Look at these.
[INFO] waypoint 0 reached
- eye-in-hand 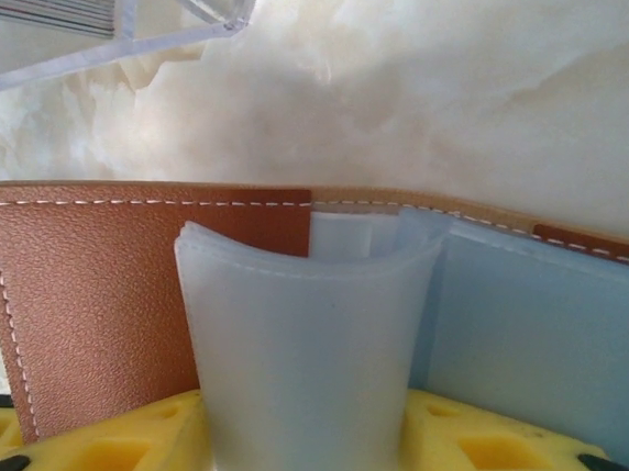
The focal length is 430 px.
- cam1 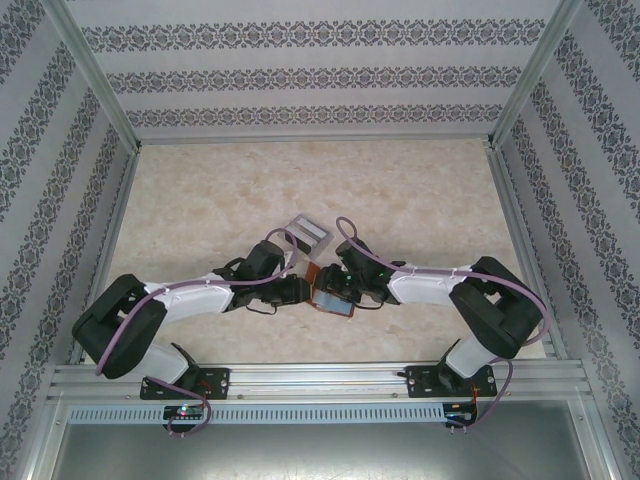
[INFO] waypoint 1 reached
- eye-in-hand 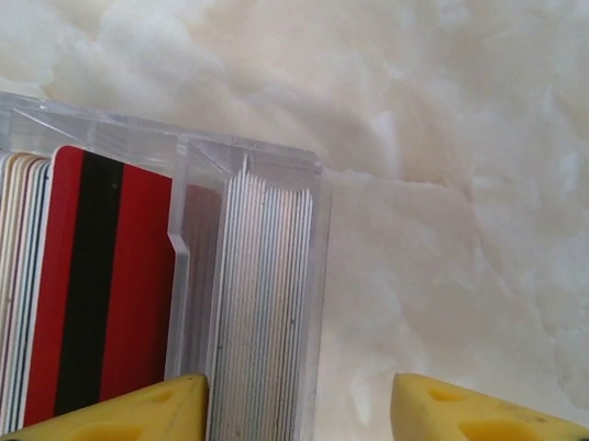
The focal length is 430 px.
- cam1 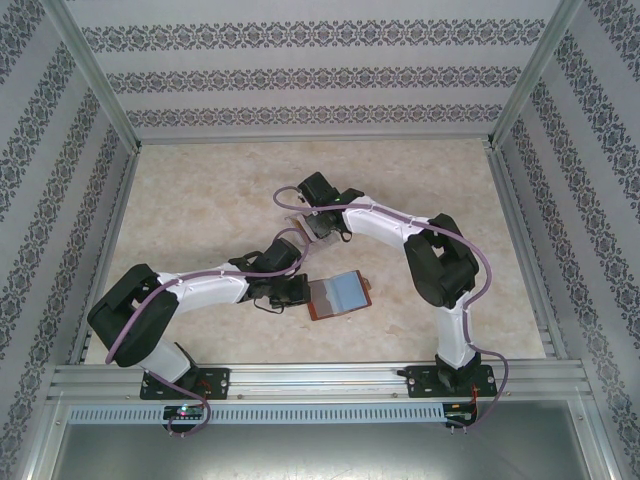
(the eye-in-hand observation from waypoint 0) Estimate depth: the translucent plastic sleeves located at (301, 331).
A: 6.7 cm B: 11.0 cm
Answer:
A
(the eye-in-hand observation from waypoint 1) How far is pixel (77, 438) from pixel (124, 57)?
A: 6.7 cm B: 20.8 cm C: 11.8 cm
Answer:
C
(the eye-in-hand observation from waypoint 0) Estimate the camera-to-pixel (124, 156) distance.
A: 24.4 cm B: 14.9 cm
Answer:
B
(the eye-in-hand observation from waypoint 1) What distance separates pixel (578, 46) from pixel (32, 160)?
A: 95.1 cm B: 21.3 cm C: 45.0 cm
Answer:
B
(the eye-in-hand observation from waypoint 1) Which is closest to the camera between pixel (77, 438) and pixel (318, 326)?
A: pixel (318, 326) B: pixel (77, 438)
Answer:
B
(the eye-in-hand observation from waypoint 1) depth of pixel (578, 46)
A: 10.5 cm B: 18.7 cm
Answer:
B
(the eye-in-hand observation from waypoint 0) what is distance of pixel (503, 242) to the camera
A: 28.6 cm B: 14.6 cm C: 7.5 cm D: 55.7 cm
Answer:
C
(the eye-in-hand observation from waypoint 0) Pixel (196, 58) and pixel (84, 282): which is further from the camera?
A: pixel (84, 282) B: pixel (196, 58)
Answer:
B
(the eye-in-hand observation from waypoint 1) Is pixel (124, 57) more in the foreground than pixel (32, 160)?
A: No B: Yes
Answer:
A
